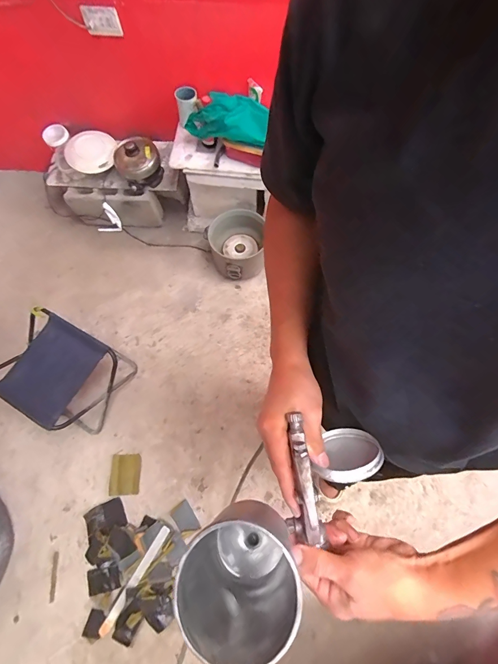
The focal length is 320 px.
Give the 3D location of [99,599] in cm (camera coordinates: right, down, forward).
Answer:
(-48.9, 87.4, 107.0)

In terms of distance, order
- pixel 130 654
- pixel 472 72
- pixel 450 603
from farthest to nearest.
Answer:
pixel 130 654 > pixel 450 603 > pixel 472 72

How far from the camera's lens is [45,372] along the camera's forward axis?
1045mm

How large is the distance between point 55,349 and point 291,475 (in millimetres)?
1015

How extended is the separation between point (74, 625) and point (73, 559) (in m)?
0.185

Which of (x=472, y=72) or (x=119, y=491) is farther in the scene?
(x=119, y=491)

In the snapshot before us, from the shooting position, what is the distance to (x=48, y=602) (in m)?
1.069

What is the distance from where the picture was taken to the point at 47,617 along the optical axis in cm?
105.7

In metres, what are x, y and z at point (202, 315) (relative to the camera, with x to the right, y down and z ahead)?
(-0.206, -0.076, 1.431)

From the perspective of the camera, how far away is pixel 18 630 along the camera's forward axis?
104.7cm

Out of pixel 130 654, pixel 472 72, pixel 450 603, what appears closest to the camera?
pixel 472 72

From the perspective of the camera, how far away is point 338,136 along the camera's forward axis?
209mm

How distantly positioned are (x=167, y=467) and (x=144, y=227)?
1.099m

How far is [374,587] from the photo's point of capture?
28.1 centimetres

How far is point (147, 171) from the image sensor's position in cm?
135.1

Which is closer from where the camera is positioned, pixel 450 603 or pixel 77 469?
pixel 450 603

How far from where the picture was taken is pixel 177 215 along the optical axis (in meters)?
1.640

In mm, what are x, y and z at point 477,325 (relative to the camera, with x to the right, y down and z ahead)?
(131, -4, 184)

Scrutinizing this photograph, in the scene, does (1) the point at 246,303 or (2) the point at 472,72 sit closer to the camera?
(2) the point at 472,72

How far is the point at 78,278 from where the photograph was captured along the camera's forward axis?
1516mm

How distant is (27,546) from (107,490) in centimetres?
30.7

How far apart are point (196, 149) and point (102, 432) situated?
116.9 cm

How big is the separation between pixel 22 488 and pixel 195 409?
0.687 metres
